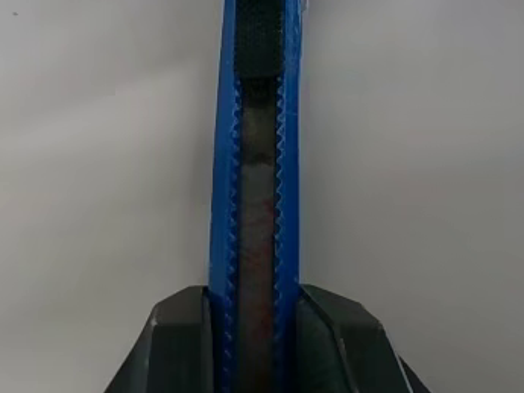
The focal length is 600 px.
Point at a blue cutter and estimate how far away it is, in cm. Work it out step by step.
Position in the image: (254, 205)
Edge pixels: (210, 237), (298, 237)
Apparent size = 298 - 210 = 88 px
True size ≈ 1.4 cm
Depth = focal length · true size / apparent size = 600 · 1.4 / 88 = 9.5 cm
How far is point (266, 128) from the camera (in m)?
0.101
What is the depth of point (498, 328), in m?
0.095
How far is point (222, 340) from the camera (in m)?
0.089
